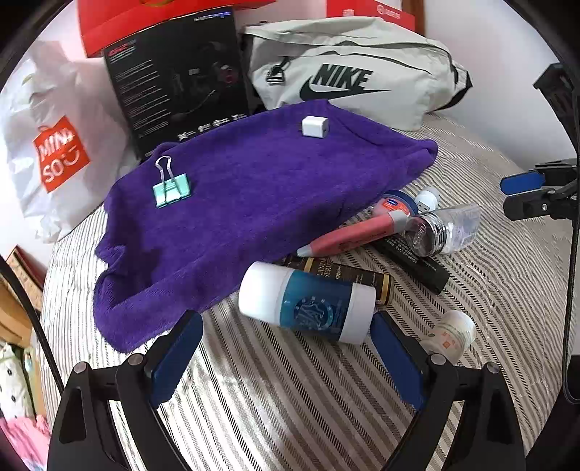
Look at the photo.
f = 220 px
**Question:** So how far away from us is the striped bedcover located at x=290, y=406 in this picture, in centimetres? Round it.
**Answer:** 11

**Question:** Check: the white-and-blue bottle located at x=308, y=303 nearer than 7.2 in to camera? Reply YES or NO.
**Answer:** YES.

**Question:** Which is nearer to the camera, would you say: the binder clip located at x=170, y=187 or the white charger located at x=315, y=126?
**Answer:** binder clip

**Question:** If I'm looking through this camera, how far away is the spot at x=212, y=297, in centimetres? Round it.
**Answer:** 15

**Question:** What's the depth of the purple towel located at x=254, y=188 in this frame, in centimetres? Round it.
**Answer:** 22

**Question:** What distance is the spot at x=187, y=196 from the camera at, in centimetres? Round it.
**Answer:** 22

